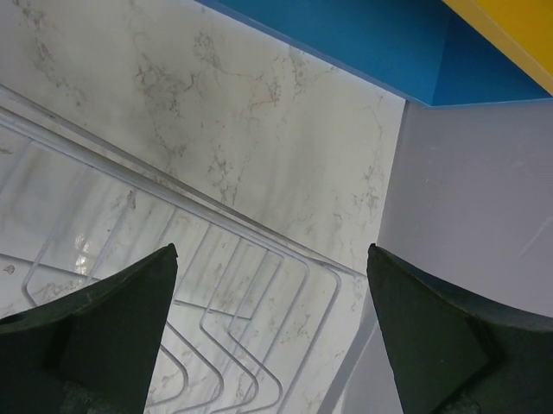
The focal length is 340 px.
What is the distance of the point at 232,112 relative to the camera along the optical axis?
26.6 cm

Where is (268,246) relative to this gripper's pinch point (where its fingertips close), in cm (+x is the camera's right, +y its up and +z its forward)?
(-0.4, -1.5, 16.1)

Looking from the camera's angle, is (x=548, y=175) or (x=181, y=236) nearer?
(x=181, y=236)

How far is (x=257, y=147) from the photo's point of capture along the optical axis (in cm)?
28.5

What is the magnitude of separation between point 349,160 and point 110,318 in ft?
0.973

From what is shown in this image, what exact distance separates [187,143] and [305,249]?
0.157 metres

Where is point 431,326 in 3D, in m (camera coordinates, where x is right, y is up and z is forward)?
(0.042, -0.032, 0.090)

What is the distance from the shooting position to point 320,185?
333mm

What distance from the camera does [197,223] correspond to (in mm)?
267

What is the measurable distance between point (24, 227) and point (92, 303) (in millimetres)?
157

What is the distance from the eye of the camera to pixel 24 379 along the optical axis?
0.197 ft

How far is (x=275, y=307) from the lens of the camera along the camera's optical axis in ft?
1.077

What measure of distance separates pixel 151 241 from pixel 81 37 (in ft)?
0.454

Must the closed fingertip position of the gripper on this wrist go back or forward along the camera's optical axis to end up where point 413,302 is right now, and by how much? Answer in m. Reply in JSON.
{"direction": "back", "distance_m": 0.048}

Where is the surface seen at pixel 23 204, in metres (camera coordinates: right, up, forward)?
(-0.151, 0.002, 0.201)

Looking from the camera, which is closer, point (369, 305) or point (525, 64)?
point (525, 64)

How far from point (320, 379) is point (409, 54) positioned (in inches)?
14.69

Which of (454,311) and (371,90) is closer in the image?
(454,311)

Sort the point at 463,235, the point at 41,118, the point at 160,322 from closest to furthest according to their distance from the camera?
the point at 160,322
the point at 41,118
the point at 463,235

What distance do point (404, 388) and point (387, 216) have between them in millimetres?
380

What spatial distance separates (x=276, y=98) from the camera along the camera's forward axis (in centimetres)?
28.7

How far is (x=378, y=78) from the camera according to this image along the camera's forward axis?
1.103 ft

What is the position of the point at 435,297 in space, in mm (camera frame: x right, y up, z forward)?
(43, -24, 89)

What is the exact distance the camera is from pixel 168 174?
0.810 ft

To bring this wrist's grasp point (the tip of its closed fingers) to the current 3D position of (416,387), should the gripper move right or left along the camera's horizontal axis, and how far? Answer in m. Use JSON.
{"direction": "right", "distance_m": 0.044}

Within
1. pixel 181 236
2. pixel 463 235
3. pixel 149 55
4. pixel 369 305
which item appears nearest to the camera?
pixel 149 55

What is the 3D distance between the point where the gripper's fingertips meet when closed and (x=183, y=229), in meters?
0.132
